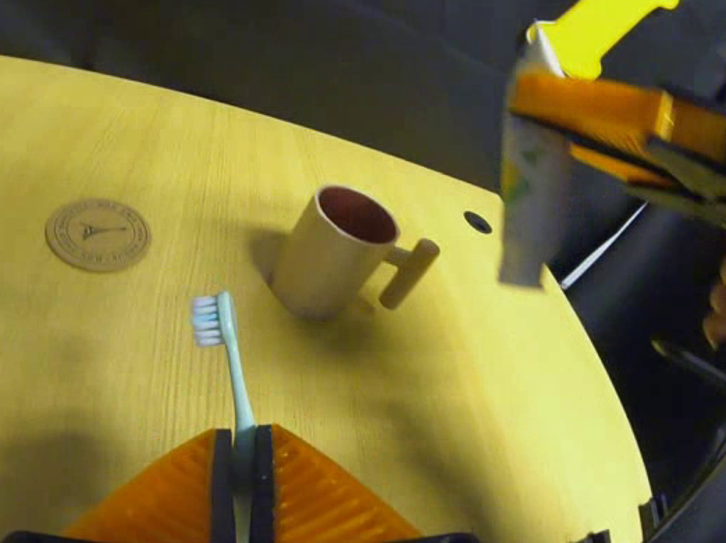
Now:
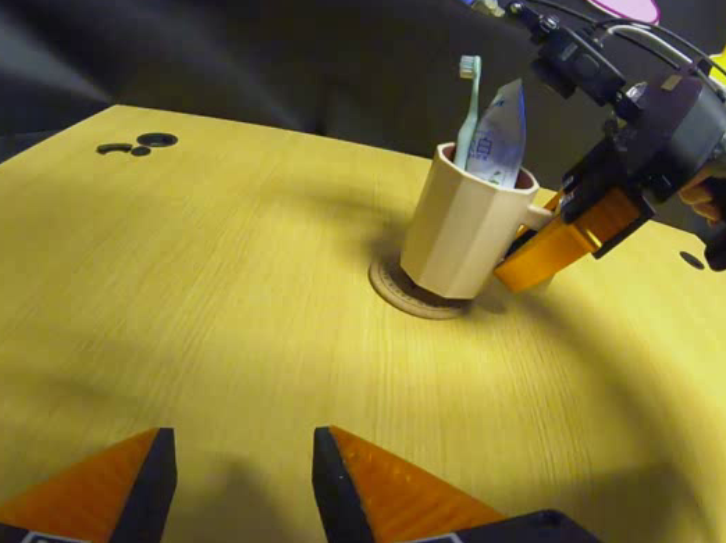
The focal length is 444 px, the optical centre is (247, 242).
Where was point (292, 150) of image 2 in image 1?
[50, 88]
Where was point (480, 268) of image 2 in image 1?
moved
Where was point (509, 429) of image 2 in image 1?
[135, 381]
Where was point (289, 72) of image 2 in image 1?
[55, 12]
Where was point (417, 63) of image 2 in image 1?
[180, 2]
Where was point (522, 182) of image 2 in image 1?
moved
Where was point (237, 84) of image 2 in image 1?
[9, 23]
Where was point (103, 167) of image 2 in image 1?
out of view
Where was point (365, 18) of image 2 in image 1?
out of view
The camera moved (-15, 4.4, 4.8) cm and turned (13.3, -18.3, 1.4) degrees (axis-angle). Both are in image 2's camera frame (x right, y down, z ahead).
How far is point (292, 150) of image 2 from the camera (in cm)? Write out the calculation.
Same point in image 1: (50, 88)
Lens distortion: too large to triangulate
Estimated depth ≈ 58.3 cm
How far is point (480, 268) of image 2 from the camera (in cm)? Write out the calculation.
Same point in image 1: it moved, so can't triangulate
Estimated depth ≈ 28.7 cm
